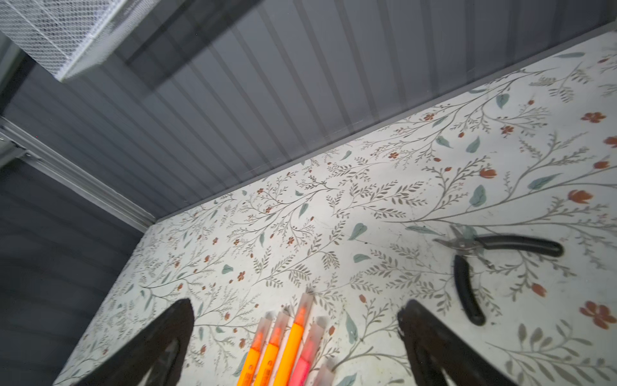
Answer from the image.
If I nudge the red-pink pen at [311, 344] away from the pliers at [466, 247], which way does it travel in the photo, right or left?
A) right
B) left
B
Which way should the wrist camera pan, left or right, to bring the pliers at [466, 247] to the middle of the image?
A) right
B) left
A
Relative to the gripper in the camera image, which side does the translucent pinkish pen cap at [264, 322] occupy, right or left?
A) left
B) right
A
